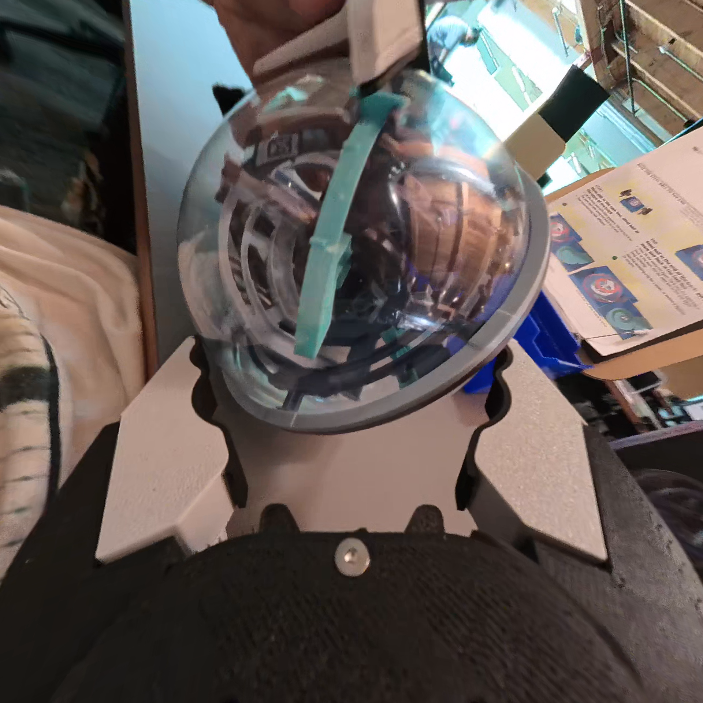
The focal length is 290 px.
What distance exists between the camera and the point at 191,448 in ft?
0.237

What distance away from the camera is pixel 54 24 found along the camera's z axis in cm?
118.5

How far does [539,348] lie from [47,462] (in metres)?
0.544

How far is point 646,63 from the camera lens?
473.8 cm

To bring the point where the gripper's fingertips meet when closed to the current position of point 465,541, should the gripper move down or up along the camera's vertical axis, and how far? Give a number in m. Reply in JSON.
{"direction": "down", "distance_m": 0.048}

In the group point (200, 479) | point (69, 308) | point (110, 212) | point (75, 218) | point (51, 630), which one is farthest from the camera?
point (75, 218)

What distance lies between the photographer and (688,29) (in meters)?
3.874

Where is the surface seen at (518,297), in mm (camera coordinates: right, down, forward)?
(52, -17, 92)

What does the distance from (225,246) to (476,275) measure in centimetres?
8.6

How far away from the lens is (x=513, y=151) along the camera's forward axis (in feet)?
6.059

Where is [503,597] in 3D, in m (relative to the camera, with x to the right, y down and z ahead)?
(0.023, 0.038, 0.045)

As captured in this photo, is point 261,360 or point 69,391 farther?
point 69,391

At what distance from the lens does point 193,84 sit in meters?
0.294

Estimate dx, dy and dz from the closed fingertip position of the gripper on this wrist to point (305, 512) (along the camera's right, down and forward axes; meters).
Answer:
(-0.025, 0.102, 0.008)

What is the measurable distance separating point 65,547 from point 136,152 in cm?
26.5

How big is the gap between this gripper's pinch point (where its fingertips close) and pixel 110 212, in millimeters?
769

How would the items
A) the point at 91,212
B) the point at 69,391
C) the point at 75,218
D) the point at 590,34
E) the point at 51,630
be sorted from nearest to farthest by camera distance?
1. the point at 51,630
2. the point at 69,391
3. the point at 91,212
4. the point at 75,218
5. the point at 590,34

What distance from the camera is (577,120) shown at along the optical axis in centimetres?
155.1

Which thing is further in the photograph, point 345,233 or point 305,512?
point 305,512

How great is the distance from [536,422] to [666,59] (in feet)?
26.391

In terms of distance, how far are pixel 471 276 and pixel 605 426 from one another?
194.2 centimetres

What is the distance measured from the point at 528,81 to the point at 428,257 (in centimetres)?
690.5

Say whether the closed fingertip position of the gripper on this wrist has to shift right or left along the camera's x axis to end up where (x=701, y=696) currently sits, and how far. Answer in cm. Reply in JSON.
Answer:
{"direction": "right", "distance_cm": 4.7}

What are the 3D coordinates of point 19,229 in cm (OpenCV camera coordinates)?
(-19.4, -7.1, 17.2)

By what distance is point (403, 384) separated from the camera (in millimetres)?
91

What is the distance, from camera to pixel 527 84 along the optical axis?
471.9cm

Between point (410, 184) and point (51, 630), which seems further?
point (410, 184)
